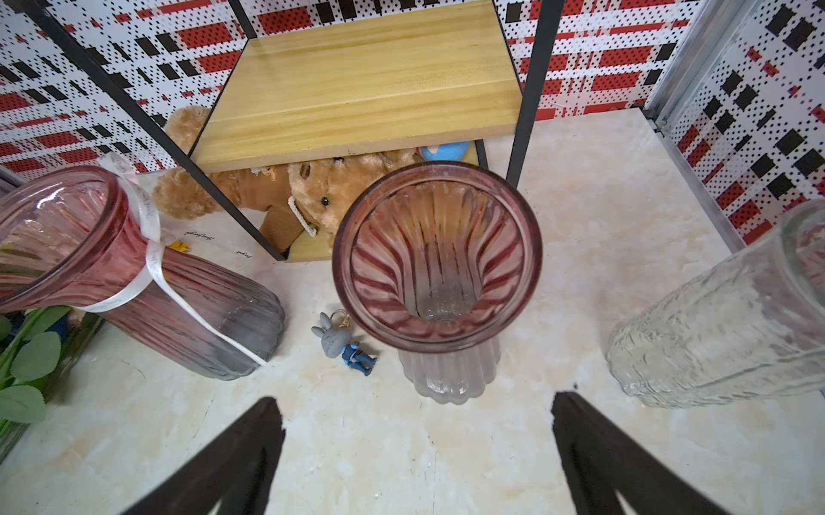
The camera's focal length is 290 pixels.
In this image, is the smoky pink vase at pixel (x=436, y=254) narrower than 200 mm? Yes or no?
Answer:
yes
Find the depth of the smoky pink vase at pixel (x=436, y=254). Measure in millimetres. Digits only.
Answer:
191
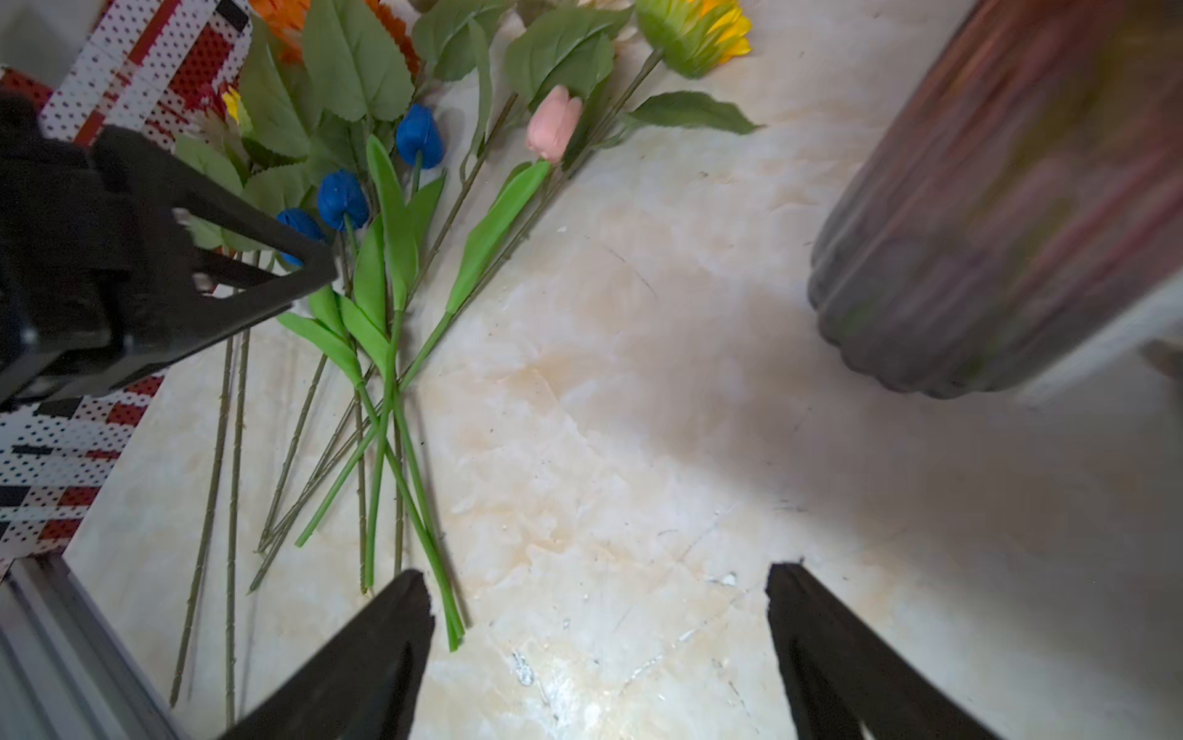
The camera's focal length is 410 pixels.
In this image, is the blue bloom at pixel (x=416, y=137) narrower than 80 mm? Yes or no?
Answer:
yes
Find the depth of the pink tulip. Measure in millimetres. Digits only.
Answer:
277
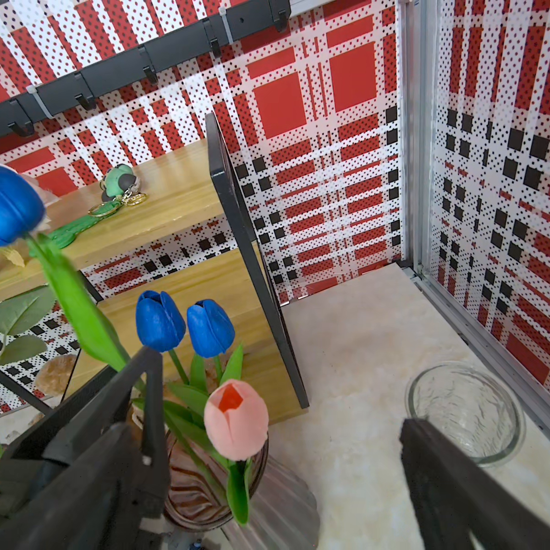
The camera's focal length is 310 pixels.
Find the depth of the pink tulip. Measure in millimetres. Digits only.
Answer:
151
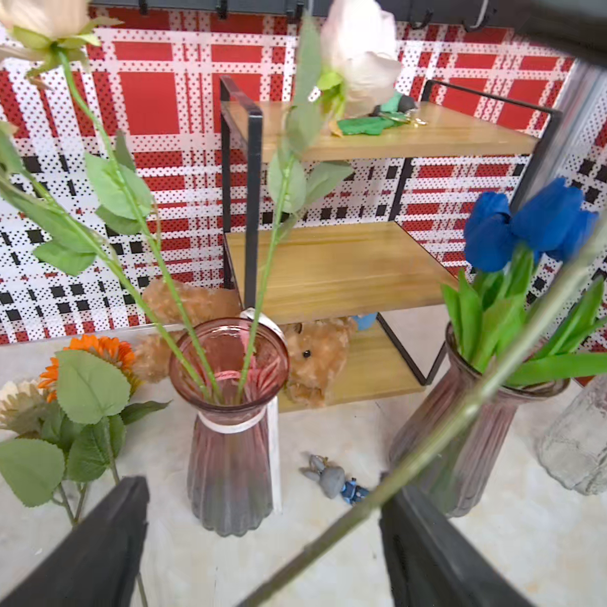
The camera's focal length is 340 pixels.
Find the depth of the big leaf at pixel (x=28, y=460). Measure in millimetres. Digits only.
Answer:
394
